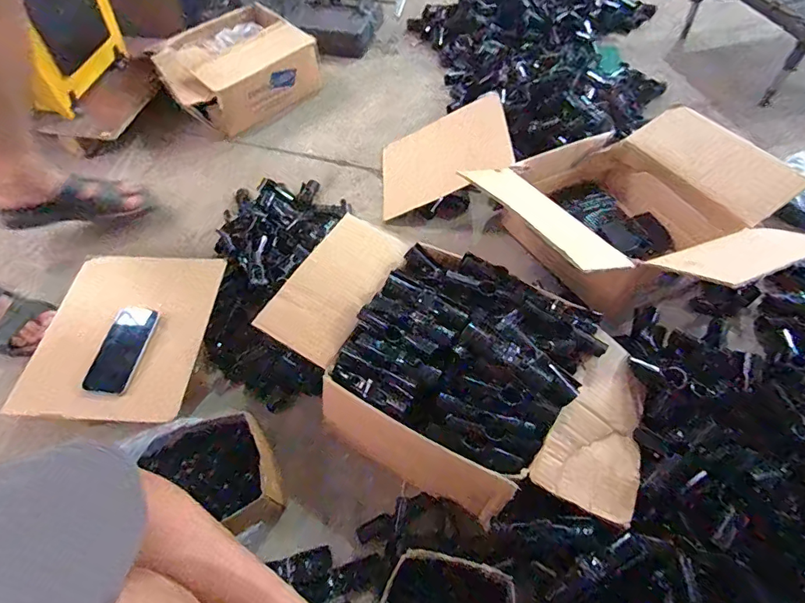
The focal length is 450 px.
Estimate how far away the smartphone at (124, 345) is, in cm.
72.2
